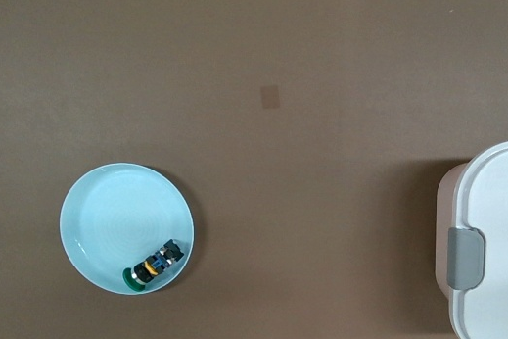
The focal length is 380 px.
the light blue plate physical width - 7.2 inches
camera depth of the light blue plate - 20.9 inches
